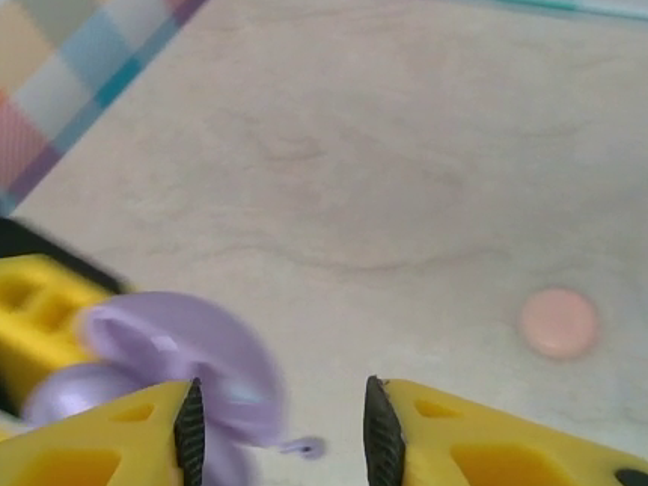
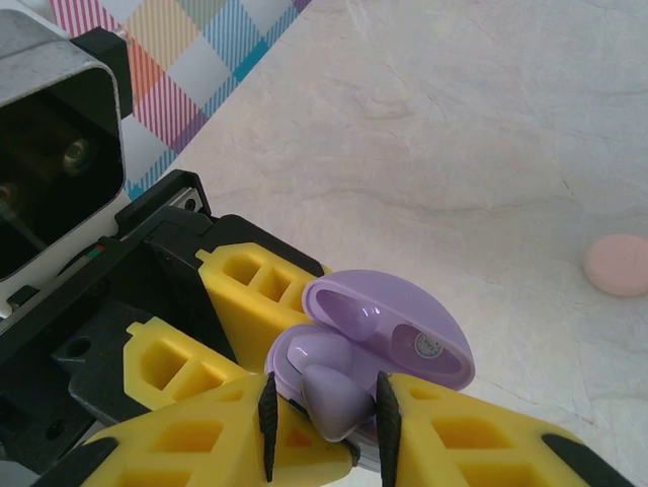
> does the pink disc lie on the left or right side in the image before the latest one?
right
